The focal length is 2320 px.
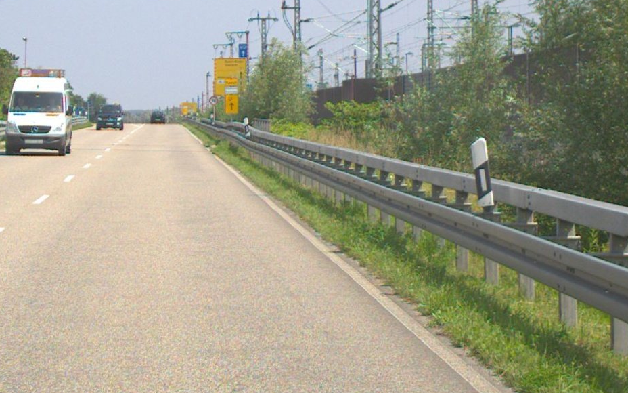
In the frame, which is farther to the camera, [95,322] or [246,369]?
[95,322]

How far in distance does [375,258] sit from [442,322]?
7.18m

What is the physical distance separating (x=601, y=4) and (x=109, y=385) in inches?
673

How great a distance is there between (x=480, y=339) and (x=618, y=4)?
1386 cm

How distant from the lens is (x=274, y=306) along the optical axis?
1798 centimetres

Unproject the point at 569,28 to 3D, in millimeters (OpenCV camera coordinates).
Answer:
(3150, -2060, 28786)

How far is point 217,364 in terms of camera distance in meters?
13.9

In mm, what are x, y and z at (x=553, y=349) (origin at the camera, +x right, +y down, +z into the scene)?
(1423, 907, 13948)

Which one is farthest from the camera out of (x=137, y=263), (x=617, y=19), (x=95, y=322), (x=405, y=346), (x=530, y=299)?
(x=617, y=19)

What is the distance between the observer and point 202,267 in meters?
22.3

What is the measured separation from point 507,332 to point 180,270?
717 centimetres

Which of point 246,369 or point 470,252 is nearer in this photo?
point 246,369

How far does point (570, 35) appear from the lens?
93.8ft

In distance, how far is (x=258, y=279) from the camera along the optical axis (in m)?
20.8

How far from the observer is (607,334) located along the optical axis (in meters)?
16.0

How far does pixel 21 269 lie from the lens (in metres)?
21.6

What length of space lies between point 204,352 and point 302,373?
121 cm

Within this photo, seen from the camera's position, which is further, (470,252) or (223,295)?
(470,252)

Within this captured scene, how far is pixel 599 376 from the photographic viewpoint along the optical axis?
12314 mm

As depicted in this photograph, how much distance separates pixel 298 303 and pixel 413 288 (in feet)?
4.91

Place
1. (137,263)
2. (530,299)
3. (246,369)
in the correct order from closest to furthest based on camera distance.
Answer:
(246,369) < (530,299) < (137,263)

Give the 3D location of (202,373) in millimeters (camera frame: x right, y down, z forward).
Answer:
(-643, 1010, 13356)

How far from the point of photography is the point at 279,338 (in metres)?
15.5
